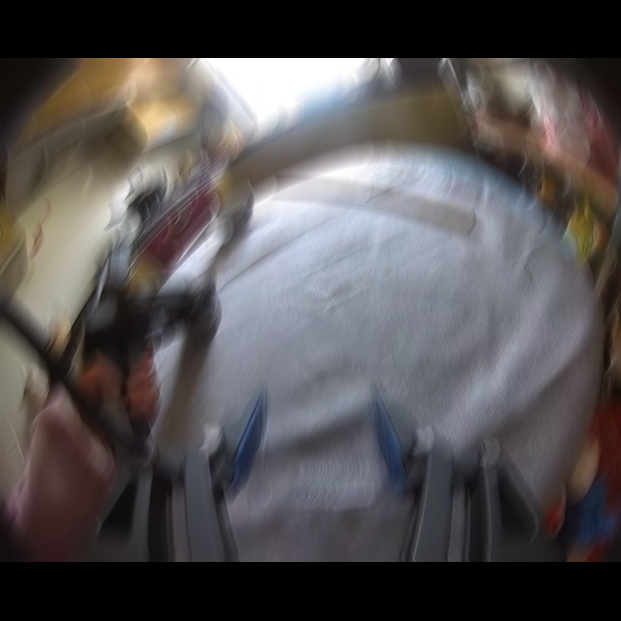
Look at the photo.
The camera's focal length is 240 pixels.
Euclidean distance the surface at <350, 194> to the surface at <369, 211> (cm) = 8.4
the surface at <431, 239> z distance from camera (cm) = 20.1
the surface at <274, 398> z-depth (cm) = 18.7
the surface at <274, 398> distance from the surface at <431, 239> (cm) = 20.7
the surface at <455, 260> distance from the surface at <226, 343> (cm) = 25.0
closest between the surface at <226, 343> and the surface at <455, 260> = surface at <455, 260>
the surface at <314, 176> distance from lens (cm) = 47.9
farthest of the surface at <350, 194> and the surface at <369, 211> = surface at <350, 194>
